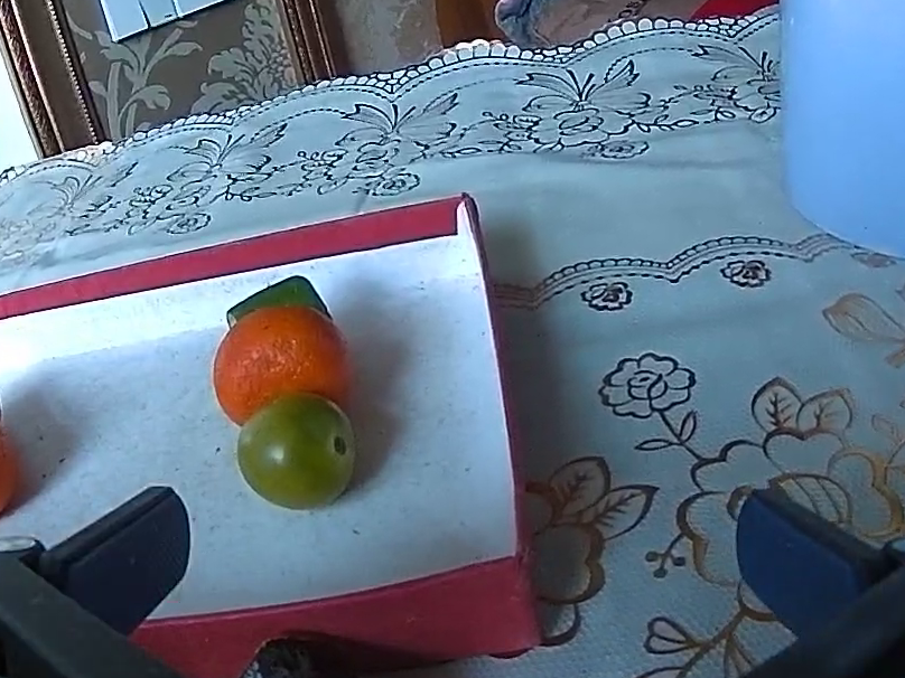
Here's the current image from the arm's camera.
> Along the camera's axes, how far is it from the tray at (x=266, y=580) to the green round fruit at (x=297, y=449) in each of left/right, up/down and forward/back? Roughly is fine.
right 1 cm; up 4 cm; forward 1 cm
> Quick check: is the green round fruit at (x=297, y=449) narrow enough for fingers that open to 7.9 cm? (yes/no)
yes
